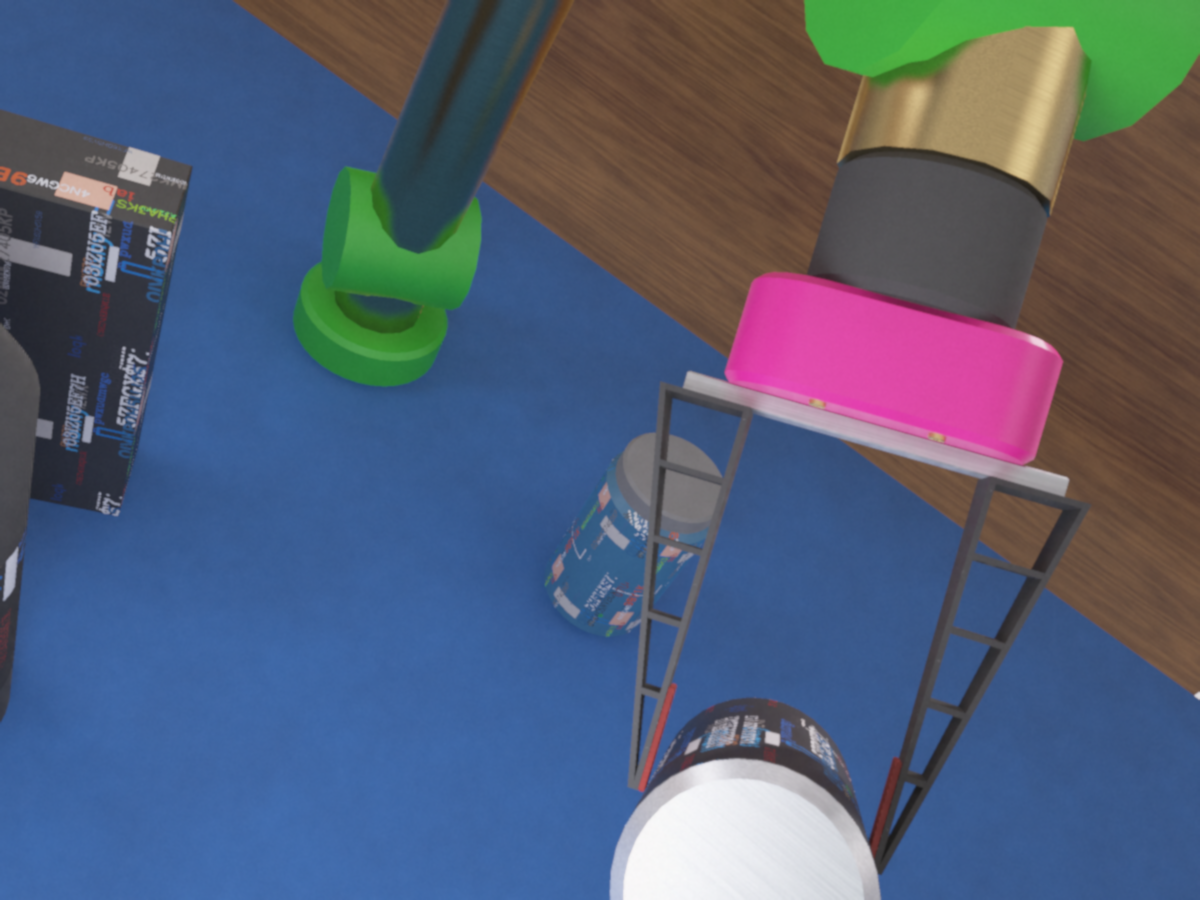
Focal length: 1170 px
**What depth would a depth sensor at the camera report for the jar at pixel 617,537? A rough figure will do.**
About 71 centimetres.

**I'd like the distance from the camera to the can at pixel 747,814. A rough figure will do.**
About 28 centimetres.

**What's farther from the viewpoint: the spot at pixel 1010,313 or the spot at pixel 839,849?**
The spot at pixel 1010,313.

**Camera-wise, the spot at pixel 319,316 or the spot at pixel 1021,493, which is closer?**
The spot at pixel 1021,493.

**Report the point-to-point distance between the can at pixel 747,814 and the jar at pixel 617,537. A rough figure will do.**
About 43 centimetres.

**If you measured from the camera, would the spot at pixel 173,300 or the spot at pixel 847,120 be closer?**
The spot at pixel 173,300.

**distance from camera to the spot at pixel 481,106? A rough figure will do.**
About 67 centimetres.

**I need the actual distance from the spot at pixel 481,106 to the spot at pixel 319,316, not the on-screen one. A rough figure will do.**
About 22 centimetres.

